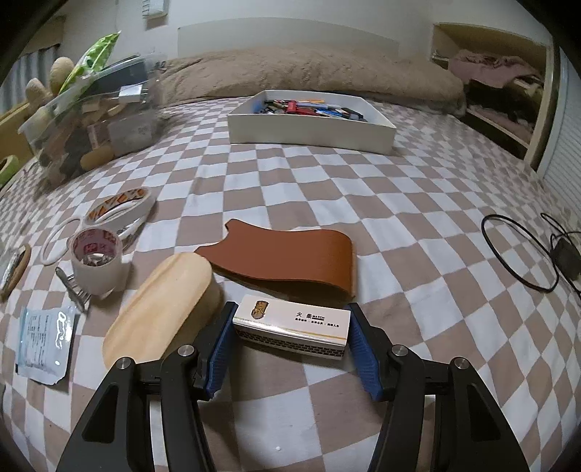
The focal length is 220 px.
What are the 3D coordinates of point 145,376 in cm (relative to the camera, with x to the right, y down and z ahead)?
(-5.6, 4.8, 6.1)

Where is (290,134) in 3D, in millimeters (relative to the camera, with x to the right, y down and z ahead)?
(-3, -178, 313)

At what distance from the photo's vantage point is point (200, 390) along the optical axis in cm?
6.1

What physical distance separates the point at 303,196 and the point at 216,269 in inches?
4.45

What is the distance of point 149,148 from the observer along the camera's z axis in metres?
0.338

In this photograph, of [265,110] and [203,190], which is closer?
[203,190]

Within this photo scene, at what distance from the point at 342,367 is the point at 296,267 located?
61 mm

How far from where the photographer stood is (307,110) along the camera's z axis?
0.461 m

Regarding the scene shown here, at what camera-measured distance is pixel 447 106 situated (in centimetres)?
69.7

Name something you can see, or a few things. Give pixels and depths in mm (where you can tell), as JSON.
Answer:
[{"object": "white container", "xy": [312, 134], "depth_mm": 310}, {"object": "black cable", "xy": [519, 254]}, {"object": "wooden block", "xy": [163, 309], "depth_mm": 99}, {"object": "white matchbox", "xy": [290, 321], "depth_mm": 100}]

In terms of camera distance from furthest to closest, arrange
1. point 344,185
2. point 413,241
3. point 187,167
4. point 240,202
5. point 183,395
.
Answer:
point 187,167 > point 344,185 > point 240,202 > point 413,241 > point 183,395

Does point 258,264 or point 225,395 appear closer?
point 225,395

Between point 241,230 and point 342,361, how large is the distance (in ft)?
0.370

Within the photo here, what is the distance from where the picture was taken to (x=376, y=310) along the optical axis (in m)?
0.129

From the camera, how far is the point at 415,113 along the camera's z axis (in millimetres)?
638

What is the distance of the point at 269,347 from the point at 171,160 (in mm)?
307

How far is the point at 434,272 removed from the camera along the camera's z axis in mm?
150

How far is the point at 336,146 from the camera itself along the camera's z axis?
32.0 centimetres
